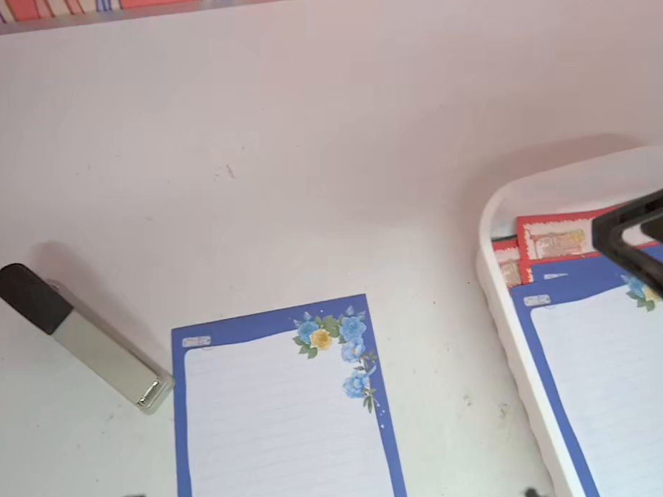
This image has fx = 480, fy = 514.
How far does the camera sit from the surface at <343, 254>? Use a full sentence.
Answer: From the lens, the surface at <343, 254> is about 432 millimeters away.
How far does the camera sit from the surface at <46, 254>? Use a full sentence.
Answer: From the lens, the surface at <46, 254> is about 433 millimeters away.
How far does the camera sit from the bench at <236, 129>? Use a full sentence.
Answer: From the lens, the bench at <236, 129> is about 488 millimeters away.
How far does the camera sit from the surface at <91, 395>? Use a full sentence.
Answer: From the lens, the surface at <91, 395> is about 384 millimeters away.
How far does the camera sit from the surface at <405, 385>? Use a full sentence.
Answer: From the lens, the surface at <405, 385> is about 384 millimeters away.
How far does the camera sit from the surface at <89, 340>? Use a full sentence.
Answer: From the lens, the surface at <89, 340> is about 357 millimeters away.
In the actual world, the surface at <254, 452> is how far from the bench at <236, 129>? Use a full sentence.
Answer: A straight line from the surface at <254, 452> to the bench at <236, 129> would be 290 millimeters long.
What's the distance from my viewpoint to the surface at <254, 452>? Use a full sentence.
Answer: In this image, the depth of the surface at <254, 452> is roughly 365 millimeters.
